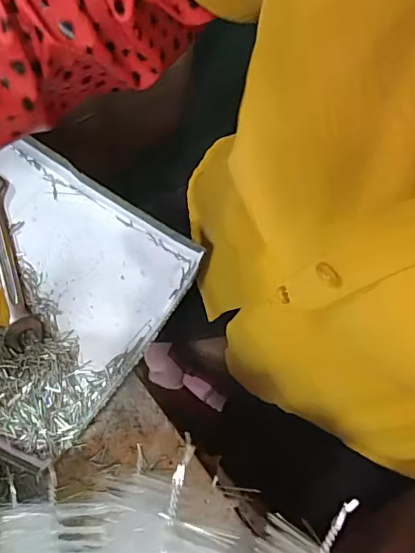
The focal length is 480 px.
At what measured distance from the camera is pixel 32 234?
17.05 inches

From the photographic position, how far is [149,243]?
1.489 feet

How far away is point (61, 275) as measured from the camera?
425 mm

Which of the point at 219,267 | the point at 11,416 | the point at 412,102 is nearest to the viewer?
the point at 412,102

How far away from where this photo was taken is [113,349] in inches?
16.04

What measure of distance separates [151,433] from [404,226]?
0.264 metres

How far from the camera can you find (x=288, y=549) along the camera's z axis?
25.8 cm

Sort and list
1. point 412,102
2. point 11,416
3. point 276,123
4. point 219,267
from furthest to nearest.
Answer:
point 219,267 → point 11,416 → point 276,123 → point 412,102

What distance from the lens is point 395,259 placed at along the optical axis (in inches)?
8.85

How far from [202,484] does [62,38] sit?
13.32 inches

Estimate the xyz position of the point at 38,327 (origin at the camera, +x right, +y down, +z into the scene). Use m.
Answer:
(-0.150, 0.046, 0.401)

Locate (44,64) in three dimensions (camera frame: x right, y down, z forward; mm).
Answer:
(-103, -131, 293)

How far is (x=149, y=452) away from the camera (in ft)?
1.279

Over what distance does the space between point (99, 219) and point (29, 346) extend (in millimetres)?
139

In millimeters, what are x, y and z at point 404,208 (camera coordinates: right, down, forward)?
(78, -27, 220)

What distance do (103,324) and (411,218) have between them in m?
0.268

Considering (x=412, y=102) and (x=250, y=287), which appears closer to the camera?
(x=412, y=102)

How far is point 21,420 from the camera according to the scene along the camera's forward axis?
371 mm

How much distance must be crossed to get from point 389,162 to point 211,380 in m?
0.417

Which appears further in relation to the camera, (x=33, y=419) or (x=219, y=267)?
(x=219, y=267)

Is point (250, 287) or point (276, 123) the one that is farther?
point (250, 287)

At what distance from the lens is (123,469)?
1.247ft
